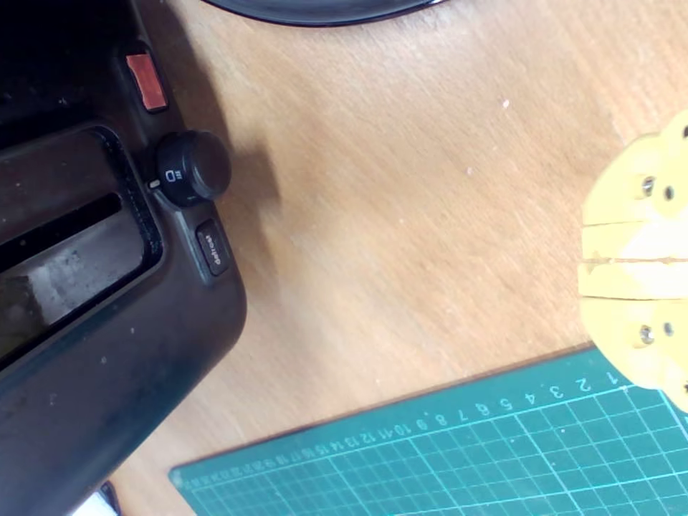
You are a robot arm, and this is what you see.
The depth of the point at <84, 409> is 20 centimetres.
The camera sees the point at <211, 45> at a depth of 29 centimetres.
The segment joining the point at <224, 36> and the point at <211, 45> has a length of 1 centimetre.
Checking the point at <449, 471> against the point at <570, 83>, the farther from the camera turns out to be the point at <449, 471>.
The point at <368, 64> is at a depth of 26 centimetres.
Looking through the camera, the point at <512, 203> is about 27 centimetres away.
